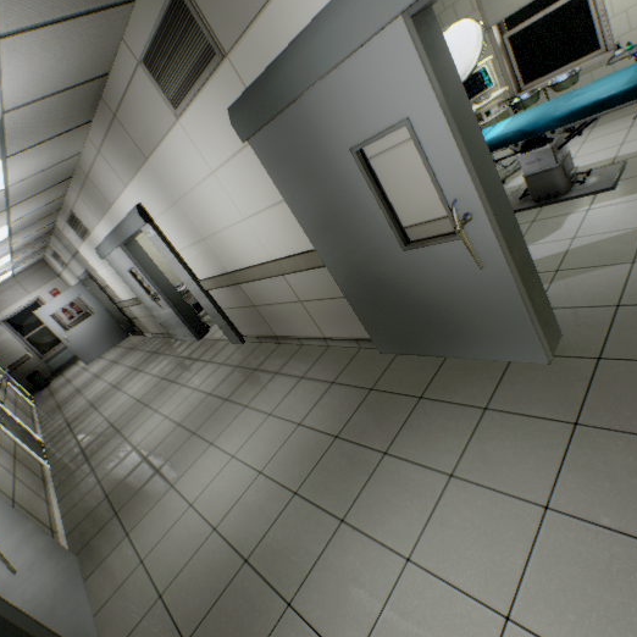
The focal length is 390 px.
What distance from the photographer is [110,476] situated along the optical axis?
15.2 feet

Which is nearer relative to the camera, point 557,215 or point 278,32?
point 278,32

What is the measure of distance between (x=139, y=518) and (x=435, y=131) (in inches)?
154

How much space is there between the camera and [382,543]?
214 cm

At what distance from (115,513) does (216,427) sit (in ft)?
4.01

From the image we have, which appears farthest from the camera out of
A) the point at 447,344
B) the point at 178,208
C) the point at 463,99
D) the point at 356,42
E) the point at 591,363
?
the point at 178,208

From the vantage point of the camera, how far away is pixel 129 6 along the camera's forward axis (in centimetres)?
269

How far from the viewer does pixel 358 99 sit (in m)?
2.07

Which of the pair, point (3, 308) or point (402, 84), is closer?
point (402, 84)

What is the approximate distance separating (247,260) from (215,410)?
5.81ft

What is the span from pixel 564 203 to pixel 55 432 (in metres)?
9.00

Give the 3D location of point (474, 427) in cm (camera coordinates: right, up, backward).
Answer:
(95, -66, -241)

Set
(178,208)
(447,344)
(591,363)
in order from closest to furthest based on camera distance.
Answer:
(591,363) < (447,344) < (178,208)

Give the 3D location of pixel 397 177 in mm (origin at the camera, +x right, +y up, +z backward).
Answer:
(478, 860, -2341)

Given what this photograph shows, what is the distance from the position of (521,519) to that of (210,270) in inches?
165

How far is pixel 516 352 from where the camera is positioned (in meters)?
2.58

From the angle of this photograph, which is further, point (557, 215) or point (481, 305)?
point (557, 215)

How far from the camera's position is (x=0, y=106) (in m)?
2.80

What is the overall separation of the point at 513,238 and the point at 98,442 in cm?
608

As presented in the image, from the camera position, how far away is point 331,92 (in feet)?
7.02

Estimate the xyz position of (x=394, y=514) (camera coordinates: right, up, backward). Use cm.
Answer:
(43, -110, -224)

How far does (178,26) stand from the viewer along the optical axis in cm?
260

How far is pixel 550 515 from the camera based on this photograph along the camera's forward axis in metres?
1.81
